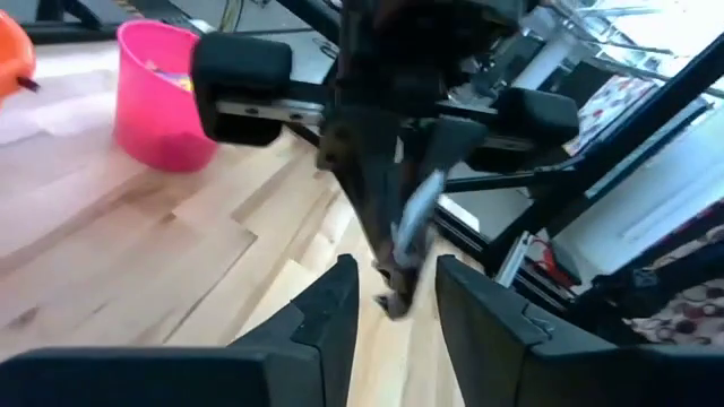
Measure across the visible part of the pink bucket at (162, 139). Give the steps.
Physical size ≈ 17.0 cm
Edges: (165, 25), (165, 170)
Apparent size = 170 - 25 = 145 px
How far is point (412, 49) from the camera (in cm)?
17.0
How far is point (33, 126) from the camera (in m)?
0.365
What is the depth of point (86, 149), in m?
0.380
